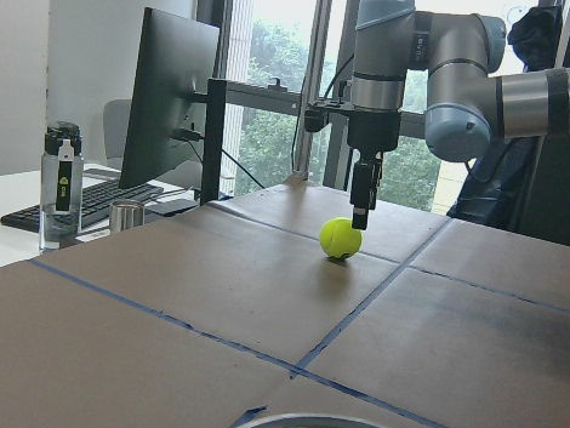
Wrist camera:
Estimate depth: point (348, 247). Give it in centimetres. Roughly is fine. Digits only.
88
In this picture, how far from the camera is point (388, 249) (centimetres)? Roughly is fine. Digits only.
100
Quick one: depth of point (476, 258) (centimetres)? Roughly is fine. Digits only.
101
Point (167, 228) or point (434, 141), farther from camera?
point (167, 228)
